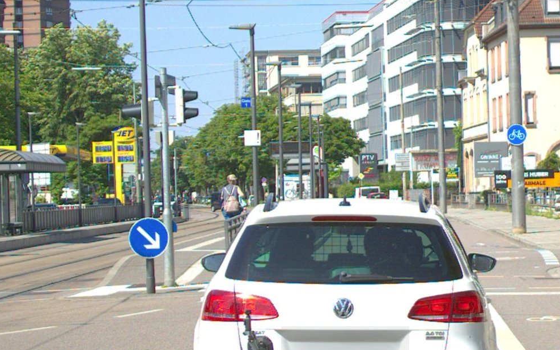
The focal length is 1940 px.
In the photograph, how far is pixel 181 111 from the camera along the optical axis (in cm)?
3118

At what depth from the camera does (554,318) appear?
22148mm

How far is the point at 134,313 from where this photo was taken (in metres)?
24.2

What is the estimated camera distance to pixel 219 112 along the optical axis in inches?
1242

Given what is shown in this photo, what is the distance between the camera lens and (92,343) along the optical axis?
762 inches

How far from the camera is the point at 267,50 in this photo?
39.5m
